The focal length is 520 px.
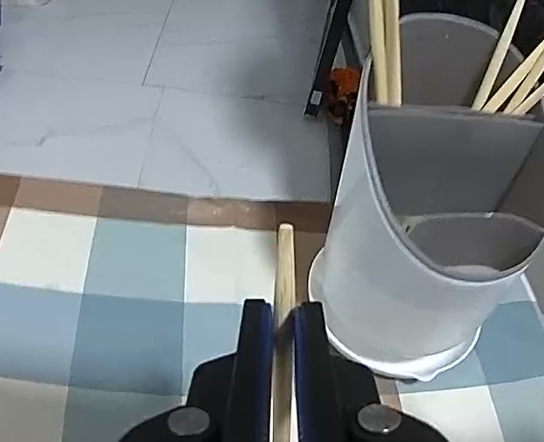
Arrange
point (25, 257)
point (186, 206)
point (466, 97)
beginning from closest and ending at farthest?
point (466, 97) < point (25, 257) < point (186, 206)

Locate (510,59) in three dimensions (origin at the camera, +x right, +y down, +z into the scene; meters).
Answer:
(0.130, -0.087, 0.254)

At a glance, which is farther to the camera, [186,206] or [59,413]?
[186,206]

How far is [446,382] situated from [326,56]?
2.895 feet

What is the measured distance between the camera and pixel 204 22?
142.4 centimetres

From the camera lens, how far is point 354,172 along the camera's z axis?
0.241 meters

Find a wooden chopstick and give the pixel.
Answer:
[285,258]

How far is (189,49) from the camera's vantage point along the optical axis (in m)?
1.304

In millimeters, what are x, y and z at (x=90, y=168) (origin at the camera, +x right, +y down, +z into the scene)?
(-339, -95, 936)

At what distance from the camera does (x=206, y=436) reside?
76 mm

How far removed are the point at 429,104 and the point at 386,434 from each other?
0.224m

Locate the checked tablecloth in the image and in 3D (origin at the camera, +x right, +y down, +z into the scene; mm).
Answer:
(42, 284), at (-138, 39, 293)

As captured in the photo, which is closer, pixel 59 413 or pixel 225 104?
pixel 59 413

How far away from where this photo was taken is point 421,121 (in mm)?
238

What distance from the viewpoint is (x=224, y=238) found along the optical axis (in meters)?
0.348

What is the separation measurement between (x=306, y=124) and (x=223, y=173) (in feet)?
0.868

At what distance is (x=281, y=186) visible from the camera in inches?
39.47

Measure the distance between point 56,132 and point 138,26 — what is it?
506 mm

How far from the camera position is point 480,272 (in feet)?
0.759

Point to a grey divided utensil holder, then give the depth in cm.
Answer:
[438,224], 23.4 cm
